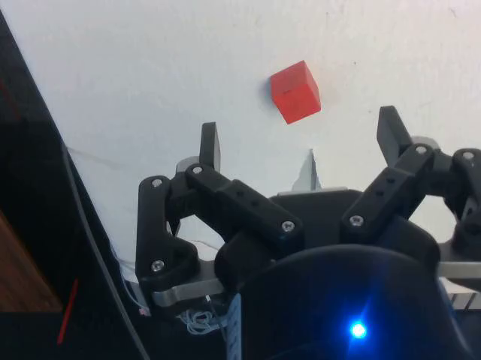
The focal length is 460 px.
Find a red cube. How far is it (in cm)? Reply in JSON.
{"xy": [294, 91], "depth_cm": 56.2}
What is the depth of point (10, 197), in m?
1.469
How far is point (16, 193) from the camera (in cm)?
147.8
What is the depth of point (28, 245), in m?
1.330
